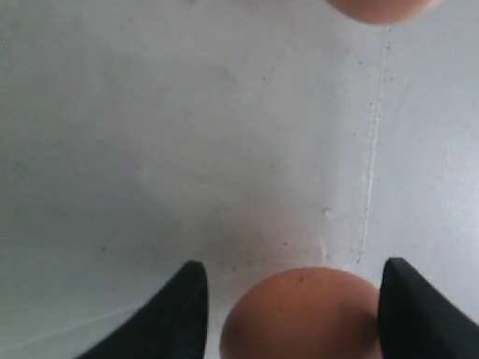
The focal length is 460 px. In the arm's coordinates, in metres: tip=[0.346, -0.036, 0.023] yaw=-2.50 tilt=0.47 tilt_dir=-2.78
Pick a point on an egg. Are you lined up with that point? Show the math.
Egg: pixel (304, 350)
Where the gripper would land: (295, 294)
Gap right in the image: about -0.006 m
Gap up in the image: about -0.003 m
Image right, in the arm's axes = (cos(yaw), sin(yaw)) = (cos(-2.50), sin(-2.50)) = (-0.801, -0.598)
Image up, in the arm's axes = (-sin(yaw), cos(yaw)) = (0.598, -0.801)
Move = gap right * image right + gap up * image up = -0.006 * (-0.801, -0.598) + (-0.003) * (0.598, -0.801) = (0.003, 0.006) m
Goal = tip + move = (0.346, -0.036) + (0.003, 0.006) = (0.349, -0.030) m
Length of the move = sqrt(0.003^2 + 0.006^2) = 0.007 m
Lined up (within 0.02 m)? 0.007 < 0.02, so yes
